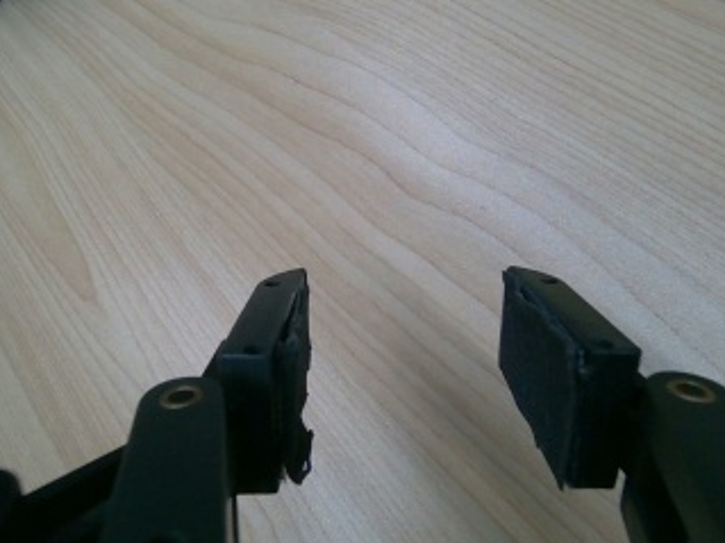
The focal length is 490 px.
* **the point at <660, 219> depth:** 14.6 centimeters
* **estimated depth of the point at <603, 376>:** 7.0 centimeters
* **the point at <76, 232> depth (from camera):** 19.2 centimeters
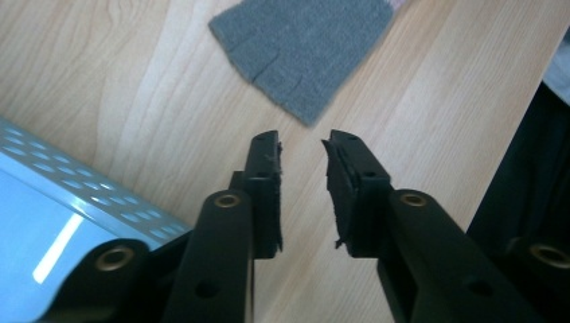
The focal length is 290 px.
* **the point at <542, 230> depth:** 20.7 centimeters
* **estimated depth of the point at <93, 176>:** 16.1 centimeters
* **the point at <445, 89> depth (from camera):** 20.2 centimeters
